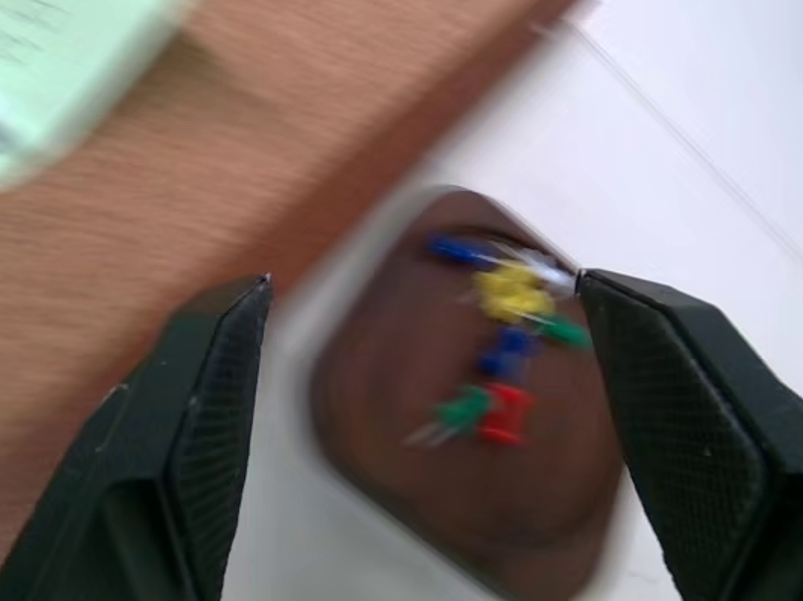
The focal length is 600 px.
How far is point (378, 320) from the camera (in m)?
0.149
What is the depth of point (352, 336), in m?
0.145
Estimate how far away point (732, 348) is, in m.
0.071
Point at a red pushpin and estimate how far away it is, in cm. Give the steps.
Pixel: (503, 420)
Endpoints: (501, 443), (510, 386)
Apparent size = √((510 - 501)² + (443 - 386)²) = 58 px
Real size ≈ 1.5 cm
Distance = focal length · real size / apparent size = 600 · 1.5 / 58 = 15.5 cm
